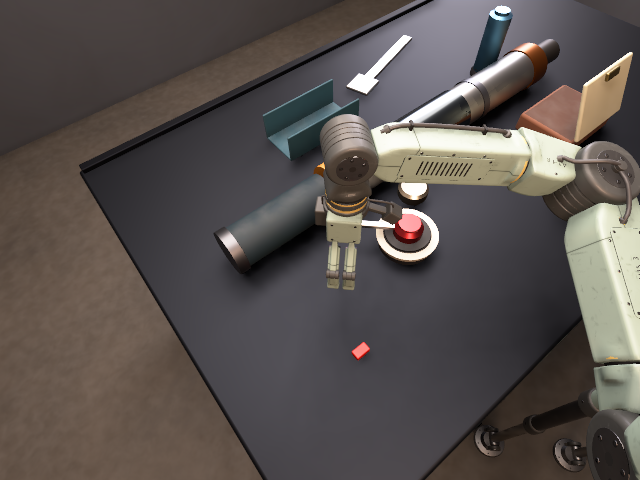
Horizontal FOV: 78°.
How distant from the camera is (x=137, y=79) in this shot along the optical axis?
240.2cm

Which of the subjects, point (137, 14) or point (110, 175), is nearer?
point (110, 175)

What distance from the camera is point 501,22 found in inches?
39.07

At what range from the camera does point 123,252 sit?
5.978ft

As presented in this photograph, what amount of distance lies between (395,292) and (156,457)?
1.111m

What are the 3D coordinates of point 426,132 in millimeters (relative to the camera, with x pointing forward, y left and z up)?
(515, -138, 139)

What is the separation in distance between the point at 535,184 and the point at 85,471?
1596 mm

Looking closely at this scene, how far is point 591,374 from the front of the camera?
4.736 ft

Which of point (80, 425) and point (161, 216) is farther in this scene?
point (80, 425)

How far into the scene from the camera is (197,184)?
959 mm

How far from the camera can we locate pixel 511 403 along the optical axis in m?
1.402

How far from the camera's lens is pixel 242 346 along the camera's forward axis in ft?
2.411

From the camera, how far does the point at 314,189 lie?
80.6 cm

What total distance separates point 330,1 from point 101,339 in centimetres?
267.8

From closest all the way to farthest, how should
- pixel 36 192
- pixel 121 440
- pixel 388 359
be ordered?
pixel 388 359
pixel 121 440
pixel 36 192

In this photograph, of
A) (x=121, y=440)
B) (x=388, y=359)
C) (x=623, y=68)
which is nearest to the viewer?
(x=388, y=359)

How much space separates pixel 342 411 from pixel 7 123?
2.421m

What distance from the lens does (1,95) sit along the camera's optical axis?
6.652 ft

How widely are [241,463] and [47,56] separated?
7.062 ft

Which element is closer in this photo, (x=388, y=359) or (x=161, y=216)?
(x=388, y=359)

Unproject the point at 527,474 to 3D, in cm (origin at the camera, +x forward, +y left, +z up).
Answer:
(128.4, -66.9, -75.6)

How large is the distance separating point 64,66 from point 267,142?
5.807 ft

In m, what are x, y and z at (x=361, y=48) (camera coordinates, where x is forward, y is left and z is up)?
(1.239, -0.129, 0.596)
